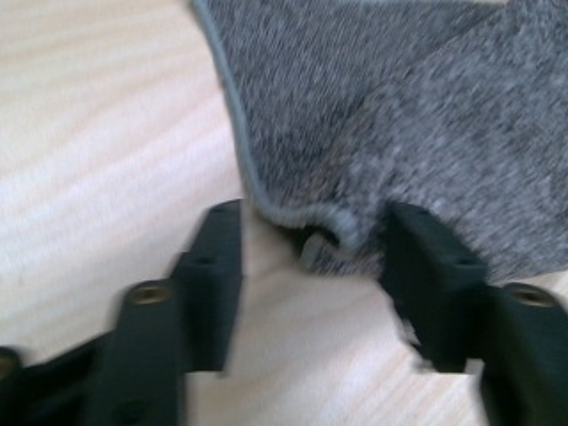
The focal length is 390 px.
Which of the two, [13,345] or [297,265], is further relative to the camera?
[297,265]

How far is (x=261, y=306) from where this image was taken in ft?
0.471

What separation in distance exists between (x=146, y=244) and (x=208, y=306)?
2.86 inches

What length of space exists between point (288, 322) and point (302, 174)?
0.061 meters

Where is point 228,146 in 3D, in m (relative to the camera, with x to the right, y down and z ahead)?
(-0.024, -0.028, 0.164)

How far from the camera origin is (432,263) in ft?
0.258

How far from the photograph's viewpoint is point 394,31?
20.9 centimetres

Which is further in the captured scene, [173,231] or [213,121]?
[213,121]

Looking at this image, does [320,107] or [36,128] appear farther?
[320,107]

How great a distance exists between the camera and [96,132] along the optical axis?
151 millimetres

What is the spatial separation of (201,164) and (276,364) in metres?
0.083

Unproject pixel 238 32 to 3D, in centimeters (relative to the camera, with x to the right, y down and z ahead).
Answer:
(-2.2, -8.7, 18.5)

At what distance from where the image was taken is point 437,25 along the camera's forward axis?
22.2 centimetres

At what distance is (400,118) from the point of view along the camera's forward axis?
5.73 inches

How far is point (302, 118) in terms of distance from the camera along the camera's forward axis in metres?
0.174

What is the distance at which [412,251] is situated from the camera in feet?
0.289
